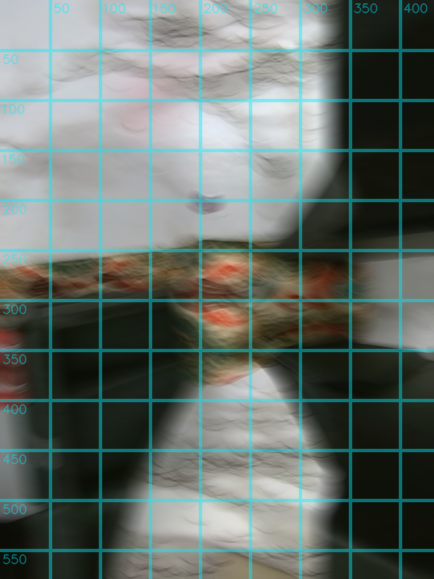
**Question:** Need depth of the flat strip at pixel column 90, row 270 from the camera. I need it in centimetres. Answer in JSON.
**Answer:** {"answer_cm": 15.2}

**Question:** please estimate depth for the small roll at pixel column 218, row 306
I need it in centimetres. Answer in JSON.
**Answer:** {"answer_cm": 11.1}

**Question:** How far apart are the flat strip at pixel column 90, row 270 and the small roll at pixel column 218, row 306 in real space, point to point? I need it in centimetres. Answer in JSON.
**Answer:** {"answer_cm": 7.1}

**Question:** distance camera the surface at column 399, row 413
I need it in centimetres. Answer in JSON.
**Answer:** {"answer_cm": 6.4}

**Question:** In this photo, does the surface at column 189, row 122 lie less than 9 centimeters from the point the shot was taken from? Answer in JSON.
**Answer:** {"answer": false}

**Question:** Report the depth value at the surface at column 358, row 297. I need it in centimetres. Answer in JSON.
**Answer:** {"answer_cm": 12.2}

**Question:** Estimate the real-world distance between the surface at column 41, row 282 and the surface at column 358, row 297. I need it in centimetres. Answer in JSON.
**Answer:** {"answer_cm": 12.9}

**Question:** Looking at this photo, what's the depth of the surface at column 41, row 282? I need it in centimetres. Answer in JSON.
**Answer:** {"answer_cm": 15.3}

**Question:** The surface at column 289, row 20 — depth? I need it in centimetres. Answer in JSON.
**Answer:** {"answer_cm": 15.2}

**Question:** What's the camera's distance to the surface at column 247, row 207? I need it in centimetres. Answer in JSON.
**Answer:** {"answer_cm": 15.9}

